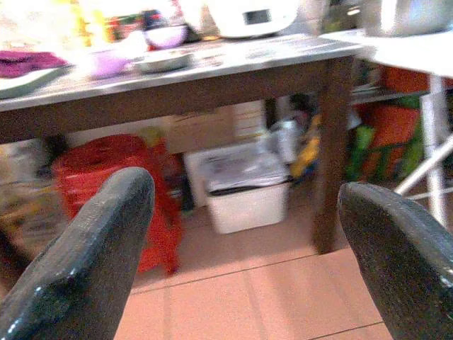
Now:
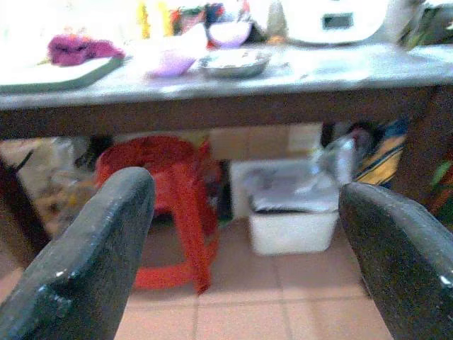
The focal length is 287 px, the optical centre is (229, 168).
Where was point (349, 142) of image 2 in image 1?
[289, 123]
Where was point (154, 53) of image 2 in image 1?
[90, 56]
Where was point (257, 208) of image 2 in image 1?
[212, 189]
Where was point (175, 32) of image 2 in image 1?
[115, 40]
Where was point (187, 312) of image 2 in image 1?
[159, 292]
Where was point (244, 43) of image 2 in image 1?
[183, 44]
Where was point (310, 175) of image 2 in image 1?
[258, 155]
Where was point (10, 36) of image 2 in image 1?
out of view
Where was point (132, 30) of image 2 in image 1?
[73, 41]
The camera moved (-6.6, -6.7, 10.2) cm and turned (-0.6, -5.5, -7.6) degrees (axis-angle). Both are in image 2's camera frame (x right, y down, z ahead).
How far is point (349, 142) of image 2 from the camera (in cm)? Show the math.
Same point in image 1: (289, 123)
Lens distortion: small
With the camera's turn undone = (289, 123) rotated by (0.6, 5.5, 7.6) degrees = (324, 129)
Disparity in x = 324 − 349 = -25 px
Pixels from centre = 324 − 229 = 95 px
Depth = (focal length × move right − pixels from centre × move ahead) ÷ disparity = (287 × (-6.6) − 95 × 10.2) ÷ (-25) = (-1894.2 − 969) ÷ (-25) = -2863.2 ÷ (-25) = 114.5 cm
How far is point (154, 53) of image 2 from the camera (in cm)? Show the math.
Same point in image 1: (90, 56)
Lens distortion: small
With the camera's turn undone = (90, 56) rotated by (0.6, 5.5, 7.6) degrees = (137, 42)
Disparity in x = 137 − 154 = -17 px
Pixels from centre = 137 − 229 = -92 px
Depth = (focal length × move right − pixels from centre × move ahead) ÷ disparity = (287 × (-6.6) − (-92) × 10.2) ÷ (-17) = (-1894.2 − (-938.4)) ÷ (-17) = -955.8 ÷ (-17) = 56.2 cm
